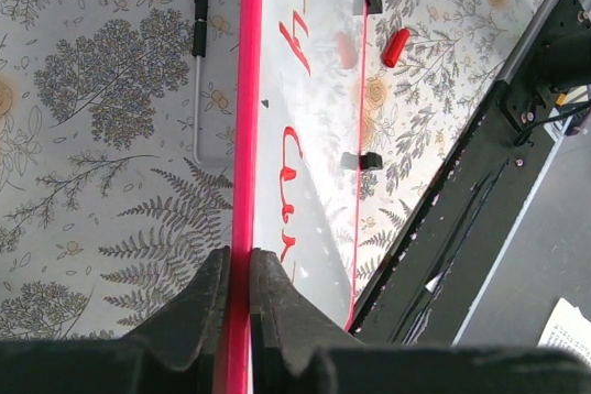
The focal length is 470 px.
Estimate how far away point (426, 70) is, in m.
0.493
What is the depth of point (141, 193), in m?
0.363
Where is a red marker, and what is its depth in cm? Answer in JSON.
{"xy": [397, 42], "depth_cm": 46.5}
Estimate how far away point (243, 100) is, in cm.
14.2
